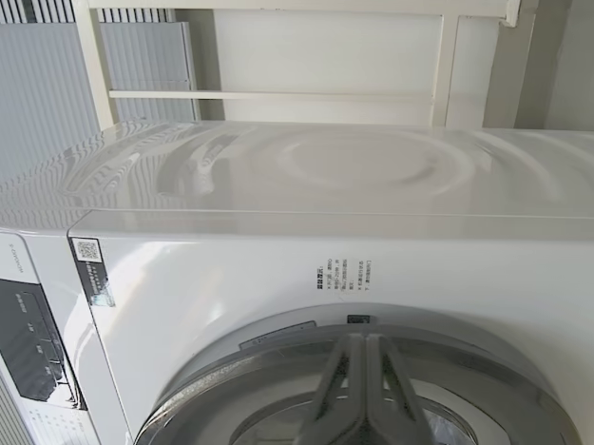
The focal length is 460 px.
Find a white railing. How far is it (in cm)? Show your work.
Pixel: (450, 5)
Edge pixels: (78, 29), (457, 29)
Span in the image = 457 - 78 = 379 px
True span ~ 75.2 cm
Depth = focal length * true span / span in the image = 460 * 75.2 / 379 = 91.3 cm
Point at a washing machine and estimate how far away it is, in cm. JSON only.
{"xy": [590, 288], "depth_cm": 39.8}
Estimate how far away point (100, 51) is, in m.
0.890
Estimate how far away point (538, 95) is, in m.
0.943
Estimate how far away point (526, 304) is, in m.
0.405
